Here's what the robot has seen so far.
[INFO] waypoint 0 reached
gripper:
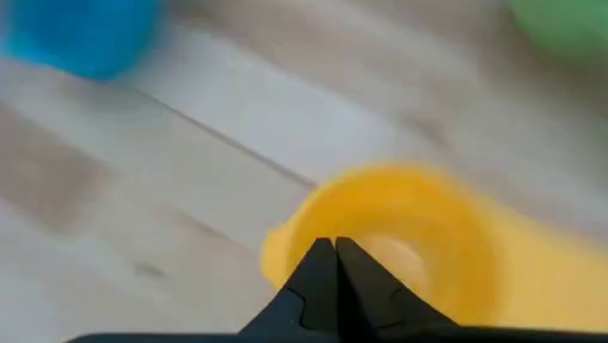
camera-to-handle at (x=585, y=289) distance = 0.173 metres.
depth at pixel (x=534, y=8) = 0.184 metres.
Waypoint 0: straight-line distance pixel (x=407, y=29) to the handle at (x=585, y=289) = 0.148 metres.
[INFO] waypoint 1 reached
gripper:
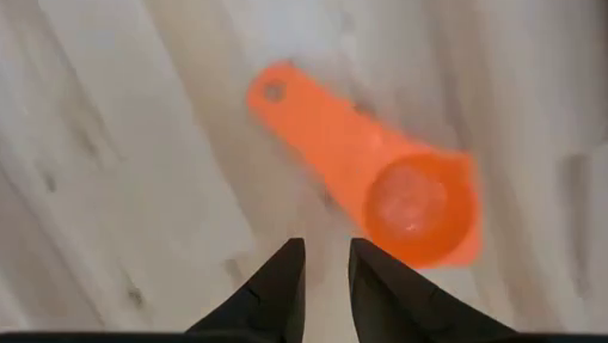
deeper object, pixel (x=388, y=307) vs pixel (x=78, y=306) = Pixel (x=78, y=306).
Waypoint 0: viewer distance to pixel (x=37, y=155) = 0.212 metres.
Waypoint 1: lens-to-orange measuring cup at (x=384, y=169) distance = 0.193 metres.
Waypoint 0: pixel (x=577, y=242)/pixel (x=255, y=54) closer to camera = Pixel (x=577, y=242).
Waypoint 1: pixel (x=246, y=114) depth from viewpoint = 0.201 metres.
